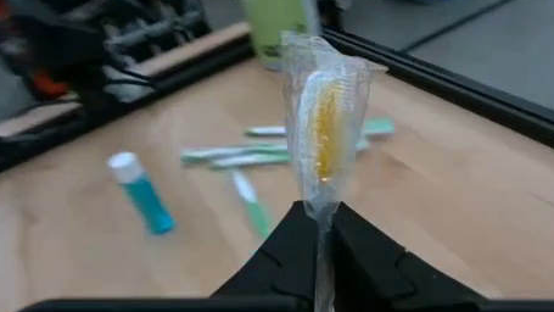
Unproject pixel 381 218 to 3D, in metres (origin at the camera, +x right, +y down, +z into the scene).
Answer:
(0.093, 0.056, 0.352)

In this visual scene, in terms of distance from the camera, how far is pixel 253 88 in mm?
589

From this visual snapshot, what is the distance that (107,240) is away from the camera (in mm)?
410

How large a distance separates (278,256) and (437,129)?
1.305 feet

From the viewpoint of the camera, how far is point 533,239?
0.998 feet

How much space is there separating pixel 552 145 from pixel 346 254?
1.268ft

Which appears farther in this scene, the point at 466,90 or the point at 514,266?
the point at 466,90

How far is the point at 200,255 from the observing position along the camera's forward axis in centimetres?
36.7

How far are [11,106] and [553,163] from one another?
2899 millimetres

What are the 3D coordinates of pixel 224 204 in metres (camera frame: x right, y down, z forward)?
(-0.055, 0.050, 0.413)

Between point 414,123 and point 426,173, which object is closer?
point 426,173

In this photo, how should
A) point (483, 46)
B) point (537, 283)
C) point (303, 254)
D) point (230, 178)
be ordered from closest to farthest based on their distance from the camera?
point (303, 254), point (537, 283), point (230, 178), point (483, 46)

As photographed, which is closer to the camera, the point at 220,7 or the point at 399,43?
the point at 399,43

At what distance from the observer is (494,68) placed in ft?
6.392

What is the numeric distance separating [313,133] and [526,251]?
0.275 metres

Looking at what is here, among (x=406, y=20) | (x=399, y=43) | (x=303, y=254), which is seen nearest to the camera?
(x=303, y=254)

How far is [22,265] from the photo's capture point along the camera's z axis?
0.410 meters

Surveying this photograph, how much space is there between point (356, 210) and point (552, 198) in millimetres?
163

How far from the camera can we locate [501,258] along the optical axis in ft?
0.978

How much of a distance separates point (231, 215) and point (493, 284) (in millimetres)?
234

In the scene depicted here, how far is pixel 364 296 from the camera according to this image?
0.225 feet

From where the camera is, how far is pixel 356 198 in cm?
37.8

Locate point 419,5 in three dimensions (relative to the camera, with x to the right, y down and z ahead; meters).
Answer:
(0.995, -1.052, 2.727)
